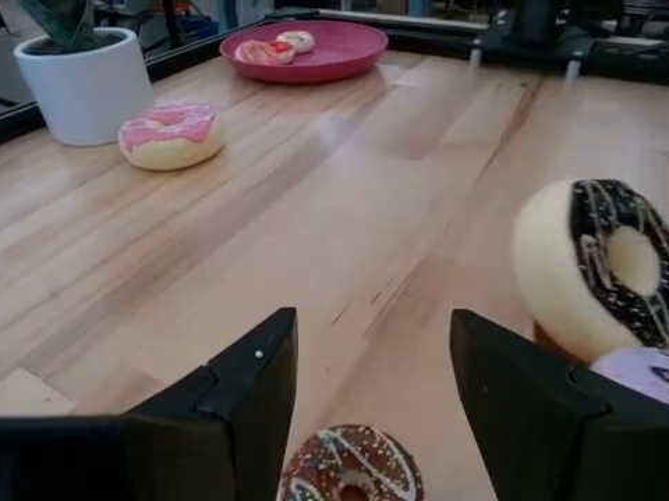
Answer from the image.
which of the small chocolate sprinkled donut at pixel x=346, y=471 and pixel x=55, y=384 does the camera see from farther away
pixel x=55, y=384

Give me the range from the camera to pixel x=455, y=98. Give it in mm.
around 455 millimeters

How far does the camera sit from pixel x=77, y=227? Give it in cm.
around 29.6 centimeters

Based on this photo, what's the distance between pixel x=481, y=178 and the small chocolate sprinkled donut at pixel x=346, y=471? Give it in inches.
around 9.6 inches

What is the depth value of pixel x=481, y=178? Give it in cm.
around 32.9 centimeters

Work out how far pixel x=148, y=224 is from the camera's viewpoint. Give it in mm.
around 295 millimeters

